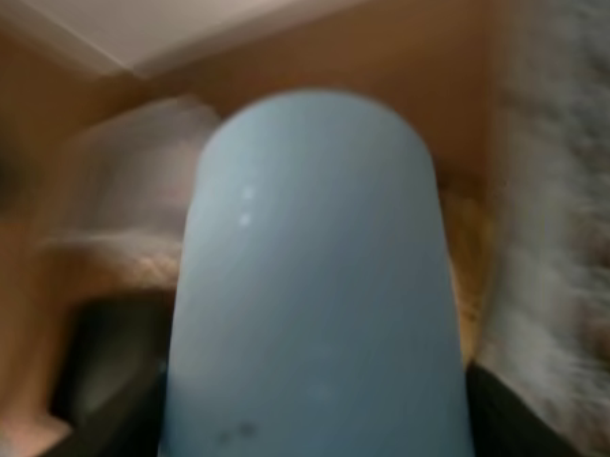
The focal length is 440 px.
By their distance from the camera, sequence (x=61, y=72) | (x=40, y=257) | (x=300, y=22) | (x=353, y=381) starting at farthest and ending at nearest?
1. (x=61, y=72)
2. (x=40, y=257)
3. (x=300, y=22)
4. (x=353, y=381)

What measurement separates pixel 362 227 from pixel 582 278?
0.277 meters

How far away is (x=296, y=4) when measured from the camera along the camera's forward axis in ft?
2.057

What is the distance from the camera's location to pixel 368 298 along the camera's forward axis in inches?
2.96

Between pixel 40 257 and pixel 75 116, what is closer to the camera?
pixel 40 257

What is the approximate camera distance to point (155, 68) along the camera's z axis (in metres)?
0.859

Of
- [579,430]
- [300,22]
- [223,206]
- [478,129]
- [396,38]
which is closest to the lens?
[223,206]

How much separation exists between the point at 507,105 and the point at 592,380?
229 mm

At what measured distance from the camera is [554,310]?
0.968ft

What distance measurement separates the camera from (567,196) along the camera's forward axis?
1.033ft

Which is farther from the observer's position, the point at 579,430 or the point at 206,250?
the point at 579,430

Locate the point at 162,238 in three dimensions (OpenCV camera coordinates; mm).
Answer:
(-196, 14, 608)

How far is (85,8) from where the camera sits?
2.600ft

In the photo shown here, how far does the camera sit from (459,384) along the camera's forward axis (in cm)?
8.1

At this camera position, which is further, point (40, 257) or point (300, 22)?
point (40, 257)

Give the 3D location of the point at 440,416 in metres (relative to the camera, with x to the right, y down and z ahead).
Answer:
(0.023, 0.032, 0.074)

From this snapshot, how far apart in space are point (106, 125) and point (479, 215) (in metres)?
0.578

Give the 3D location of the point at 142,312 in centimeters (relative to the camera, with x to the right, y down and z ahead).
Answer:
(-23.0, 11.9, 62.4)

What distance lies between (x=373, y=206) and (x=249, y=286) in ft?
0.090

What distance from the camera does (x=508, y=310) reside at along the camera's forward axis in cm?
28.4

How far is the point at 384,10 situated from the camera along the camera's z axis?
512 mm

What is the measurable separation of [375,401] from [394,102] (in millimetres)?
431

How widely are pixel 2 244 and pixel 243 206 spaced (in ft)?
2.752
